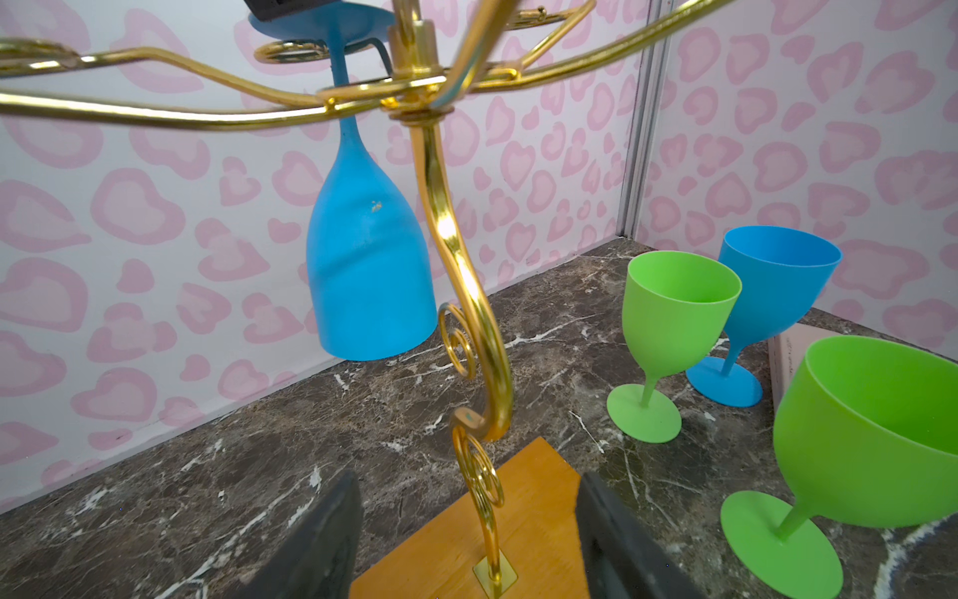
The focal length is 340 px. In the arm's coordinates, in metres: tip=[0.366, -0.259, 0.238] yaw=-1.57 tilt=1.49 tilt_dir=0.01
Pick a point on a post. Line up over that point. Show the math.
Post: pixel (450, 243)
Spot straight below the gripper: below the image
Offset right in the image ≈ 0.002 m
Offset up in the image ≈ 0.035 m
Image right, in the arm's axes = (cos(yaw), sin(yaw)) = (cos(-1.57), sin(-1.57)) = (0.001, -1.000)
Image up, in the arm's axes = (-sin(yaw), cos(yaw)) = (1.000, 0.001)
Move = offset right * image right + offset up * image up = 0.002 * (0.001, -1.000) + 0.035 * (1.000, 0.001) = (0.035, -0.002) m
Goal = tip + move = (0.366, -0.259) + (0.035, -0.002) = (0.401, -0.261) m
Length of the move = sqrt(0.035^2 + (-0.002)^2) = 0.035 m
Lined up to begin with (within 0.02 m)? 0.035 >= 0.02, so no
